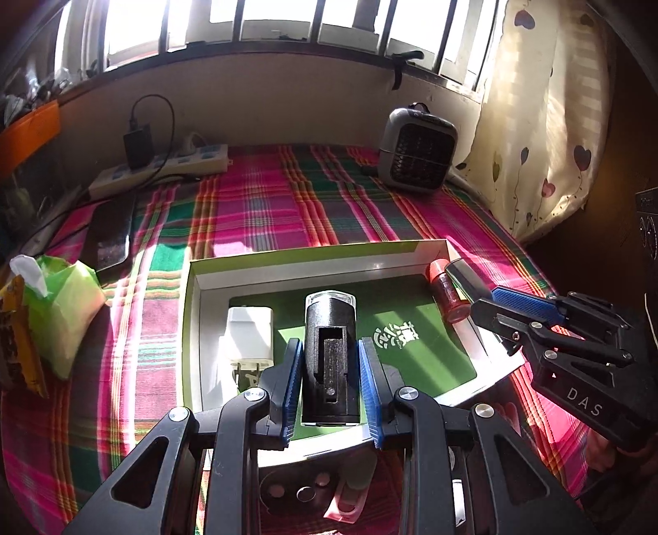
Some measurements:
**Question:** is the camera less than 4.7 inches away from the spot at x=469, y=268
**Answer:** No.

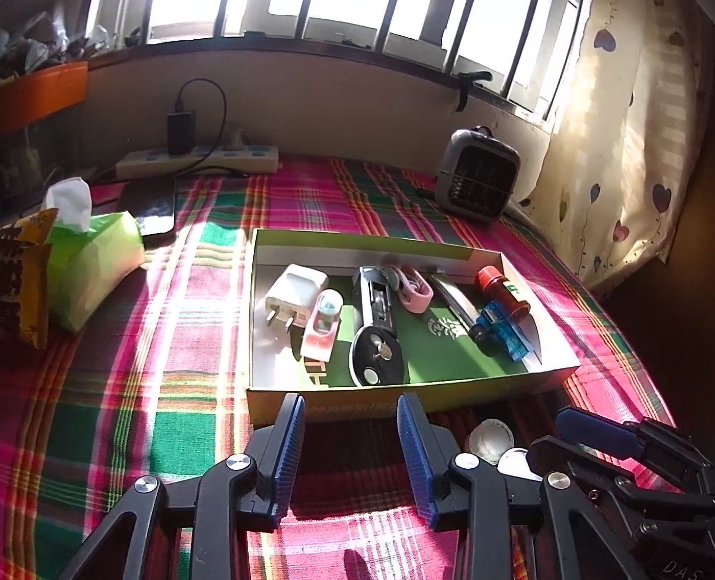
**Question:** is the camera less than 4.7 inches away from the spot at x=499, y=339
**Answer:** No.

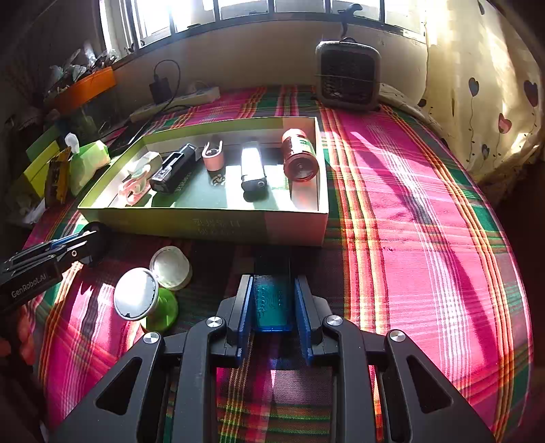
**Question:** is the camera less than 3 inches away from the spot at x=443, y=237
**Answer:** No.

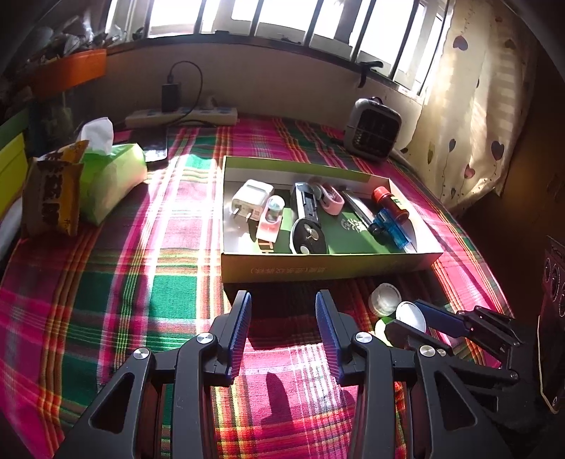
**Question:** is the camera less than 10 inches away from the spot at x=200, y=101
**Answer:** No.

